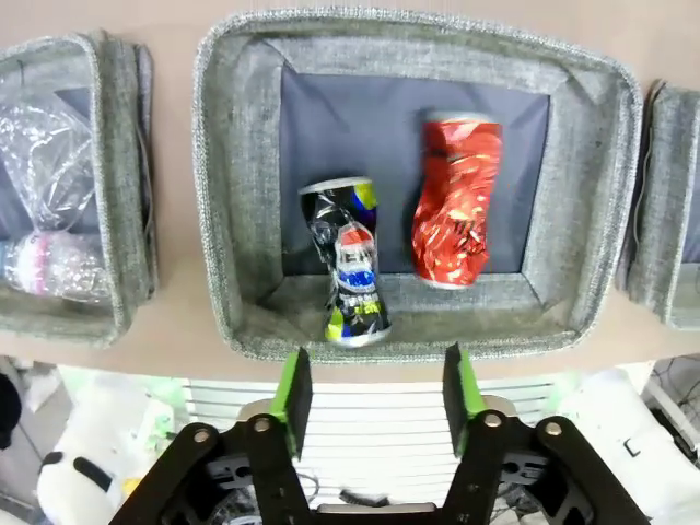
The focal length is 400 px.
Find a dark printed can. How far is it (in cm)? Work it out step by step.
Pixel: (339, 207)
Opposite edges: (334, 179), (365, 345)
Span in pixels = √((365 − 334)² + (345 − 179)²) = 169 px
True span ≈ 11.4 cm
Depth = focal length × true span ÷ span in pixels = 400 × 11.4 ÷ 169 = 27.0 cm
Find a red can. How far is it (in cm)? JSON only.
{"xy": [463, 141], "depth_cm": 24.6}
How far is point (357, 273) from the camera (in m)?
0.260
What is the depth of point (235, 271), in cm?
26.9
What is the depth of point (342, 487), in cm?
64.8
